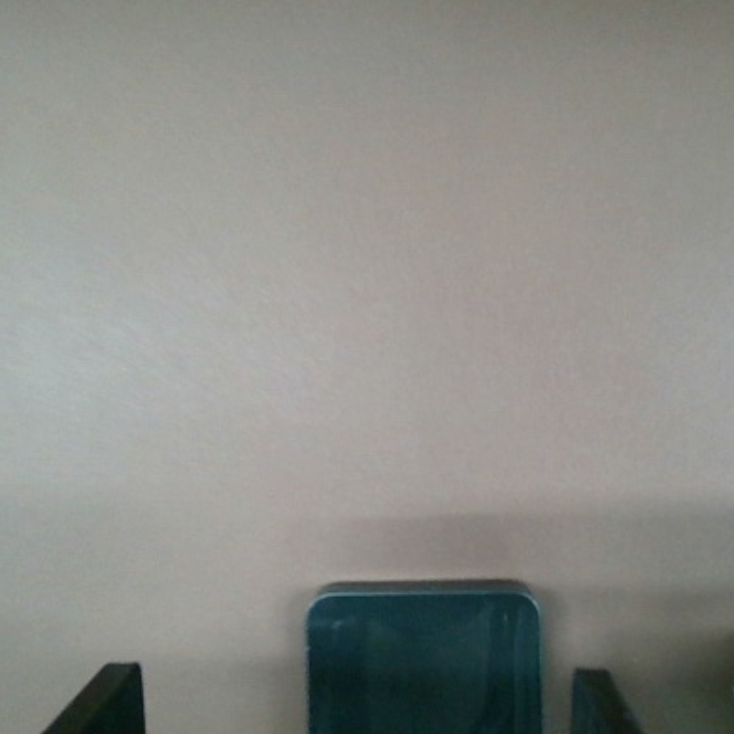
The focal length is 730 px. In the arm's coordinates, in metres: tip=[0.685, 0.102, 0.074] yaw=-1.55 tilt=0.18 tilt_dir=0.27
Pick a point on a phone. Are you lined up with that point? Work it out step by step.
Phone: pixel (423, 721)
Going straight down, the gripper lands at: (385, 622)
Offset right in the image ≈ 0.011 m
Offset up in the image ≈ -0.030 m
Image right, in the arm's axes = (cos(yaw), sin(yaw)) = (cos(-1.55), sin(-1.55)) = (0.021, -1.000)
Image up, in the arm's axes = (-sin(yaw), cos(yaw)) = (1.000, 0.021)
Move = offset right × image right + offset up × image up = 0.011 × (0.021, -1.000) + (-0.030) × (1.000, 0.021) = (-0.030, -0.012) m
Target = tip + move = (0.685, 0.102) + (-0.030, -0.012) = (0.655, 0.090) m
Length of the move = √((-0.030)² + (-0.012)²) = 0.032 m
Lined up (within 0.02 m)? 0.032 ≥ 0.02, so no
